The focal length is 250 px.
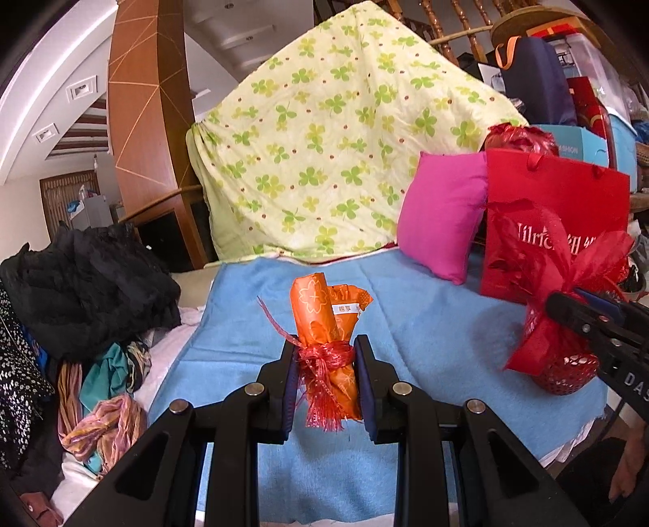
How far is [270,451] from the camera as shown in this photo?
290mm

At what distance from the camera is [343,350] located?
105mm

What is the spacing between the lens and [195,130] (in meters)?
1.005

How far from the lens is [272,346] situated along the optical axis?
537 millimetres

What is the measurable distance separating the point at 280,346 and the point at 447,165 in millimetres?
673

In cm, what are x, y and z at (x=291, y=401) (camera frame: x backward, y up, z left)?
(-8.5, -4.6, 1.2)

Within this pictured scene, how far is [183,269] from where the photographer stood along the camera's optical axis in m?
1.099

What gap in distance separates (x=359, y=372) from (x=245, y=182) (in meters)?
1.168

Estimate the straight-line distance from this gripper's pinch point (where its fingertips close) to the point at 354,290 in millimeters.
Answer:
33

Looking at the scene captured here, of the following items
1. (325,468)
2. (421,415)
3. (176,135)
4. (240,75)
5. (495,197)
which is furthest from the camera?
(240,75)

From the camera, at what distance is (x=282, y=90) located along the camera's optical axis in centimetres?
95.9

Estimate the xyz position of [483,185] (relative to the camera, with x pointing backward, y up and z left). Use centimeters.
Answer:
(-49.0, 23.0, -39.8)

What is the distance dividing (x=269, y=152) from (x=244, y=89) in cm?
41.3

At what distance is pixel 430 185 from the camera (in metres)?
0.656

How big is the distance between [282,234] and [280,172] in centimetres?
31.8

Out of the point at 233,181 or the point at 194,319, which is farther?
the point at 233,181

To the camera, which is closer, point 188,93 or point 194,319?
point 194,319

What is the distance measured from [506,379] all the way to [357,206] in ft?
3.068

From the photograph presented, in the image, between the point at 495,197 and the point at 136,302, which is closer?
the point at 495,197

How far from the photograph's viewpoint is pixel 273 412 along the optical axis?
7.2cm

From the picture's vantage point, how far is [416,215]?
27.42 inches

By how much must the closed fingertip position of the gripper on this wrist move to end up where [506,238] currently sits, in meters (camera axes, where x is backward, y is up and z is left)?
(-0.009, 0.063, -0.131)

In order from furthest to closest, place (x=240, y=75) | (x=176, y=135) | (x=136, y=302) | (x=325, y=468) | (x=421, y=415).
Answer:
1. (x=240, y=75)
2. (x=176, y=135)
3. (x=136, y=302)
4. (x=325, y=468)
5. (x=421, y=415)

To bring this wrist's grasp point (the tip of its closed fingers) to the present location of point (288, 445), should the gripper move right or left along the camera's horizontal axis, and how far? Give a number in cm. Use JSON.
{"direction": "left", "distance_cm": 5.0}

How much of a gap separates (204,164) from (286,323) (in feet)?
3.032

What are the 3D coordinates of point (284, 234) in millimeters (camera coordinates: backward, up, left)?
(-1039, 186, 163)

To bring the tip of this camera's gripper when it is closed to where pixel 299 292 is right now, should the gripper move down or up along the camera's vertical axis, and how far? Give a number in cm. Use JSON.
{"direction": "up", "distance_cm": 2.8}
